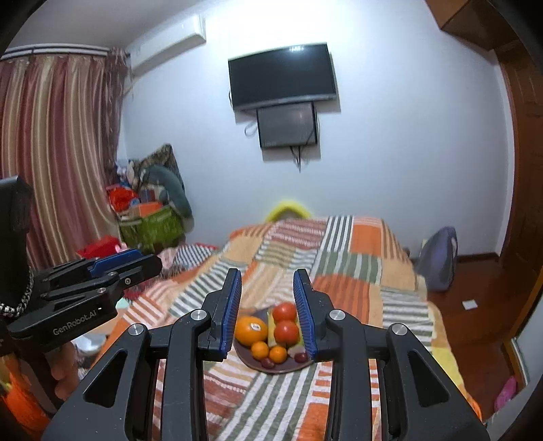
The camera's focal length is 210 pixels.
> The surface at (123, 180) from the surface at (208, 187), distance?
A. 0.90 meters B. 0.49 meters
A
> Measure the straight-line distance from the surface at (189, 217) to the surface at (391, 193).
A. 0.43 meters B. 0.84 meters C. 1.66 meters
C
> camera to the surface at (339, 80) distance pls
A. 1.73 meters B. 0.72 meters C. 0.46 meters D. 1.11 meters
D
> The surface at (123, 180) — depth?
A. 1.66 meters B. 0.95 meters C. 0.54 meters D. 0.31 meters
A
